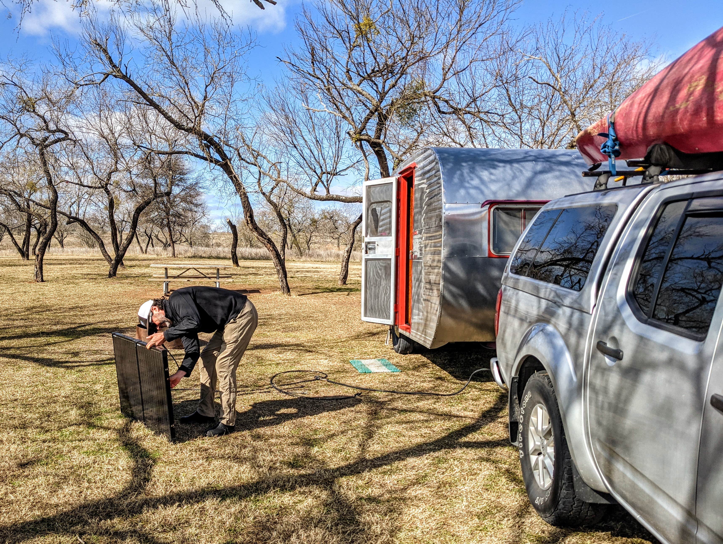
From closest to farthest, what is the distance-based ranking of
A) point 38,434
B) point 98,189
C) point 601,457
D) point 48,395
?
point 601,457 < point 38,434 < point 48,395 < point 98,189

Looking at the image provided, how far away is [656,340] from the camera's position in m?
2.32

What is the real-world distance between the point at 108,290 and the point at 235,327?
15.1 m

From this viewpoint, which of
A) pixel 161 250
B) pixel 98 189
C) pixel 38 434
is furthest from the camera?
pixel 161 250

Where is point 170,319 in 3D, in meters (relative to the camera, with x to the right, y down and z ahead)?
(-1.58, 0.39, 4.71)

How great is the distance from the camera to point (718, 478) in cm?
186

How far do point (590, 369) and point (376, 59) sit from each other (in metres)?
13.0

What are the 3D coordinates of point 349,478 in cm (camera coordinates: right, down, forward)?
(-9, 152, 418)

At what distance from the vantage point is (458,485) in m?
4.04

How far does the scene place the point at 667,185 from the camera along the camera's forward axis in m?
2.74

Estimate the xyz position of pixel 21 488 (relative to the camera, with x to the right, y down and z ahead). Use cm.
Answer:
(-240, 153, 401)

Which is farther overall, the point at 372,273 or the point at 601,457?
the point at 372,273

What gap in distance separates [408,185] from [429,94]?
6.30 m

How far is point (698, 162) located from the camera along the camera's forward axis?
3.24m

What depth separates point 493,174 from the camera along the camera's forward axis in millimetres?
6520

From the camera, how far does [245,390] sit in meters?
6.50

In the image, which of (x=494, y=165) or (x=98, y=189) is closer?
(x=494, y=165)

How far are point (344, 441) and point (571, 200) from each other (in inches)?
108

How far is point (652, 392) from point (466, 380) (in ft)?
16.1

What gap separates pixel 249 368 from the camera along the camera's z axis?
7602 mm

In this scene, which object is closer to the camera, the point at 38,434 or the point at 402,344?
the point at 38,434

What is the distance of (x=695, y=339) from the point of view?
211 cm

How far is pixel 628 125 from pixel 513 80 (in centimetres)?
1262
